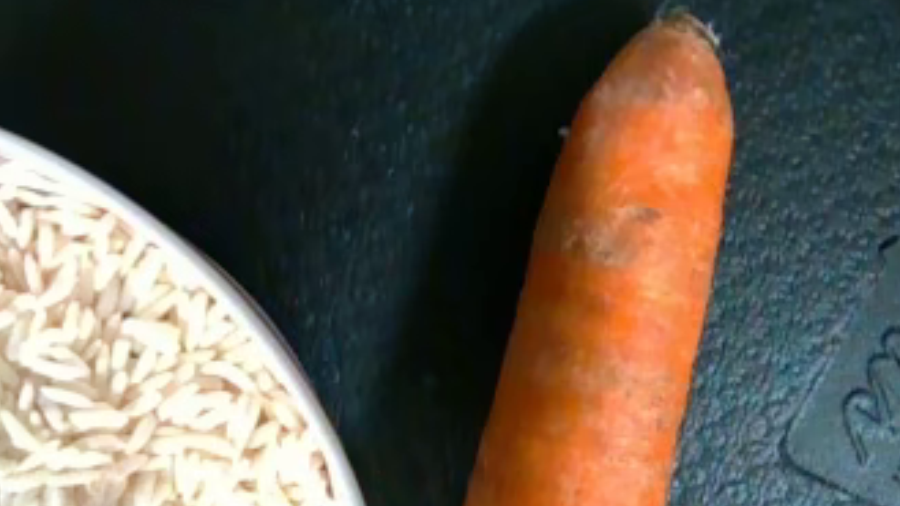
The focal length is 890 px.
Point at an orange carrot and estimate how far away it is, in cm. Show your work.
Pixel: (570, 480)
Edges: (503, 362), (686, 397)
Span in the image = sqrt((686 - 503)^2 + (397 - 362)^2) = 186 px
Actual span ≈ 2.2 cm
Distance = focal length * actual span / span in the image = 890 * 2.2 / 186 = 10.5 cm
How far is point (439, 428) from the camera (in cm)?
13.0
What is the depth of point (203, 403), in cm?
11.1
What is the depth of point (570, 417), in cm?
10.5
